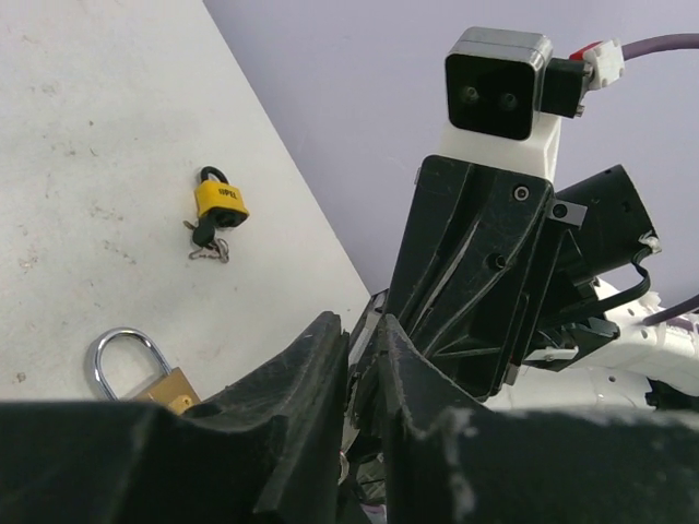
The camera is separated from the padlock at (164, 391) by 35 cm.
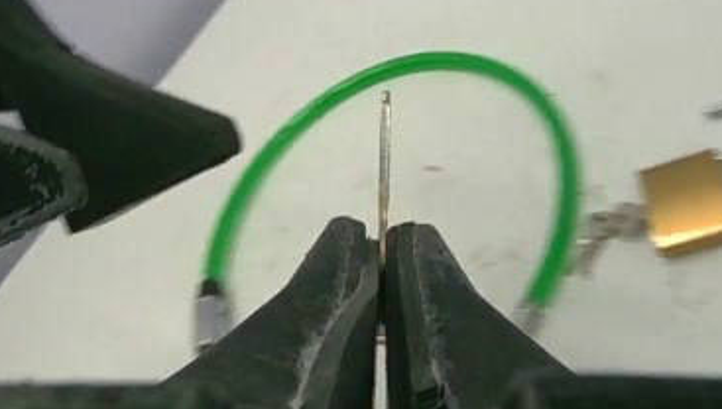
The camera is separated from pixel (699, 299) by 44 cm.
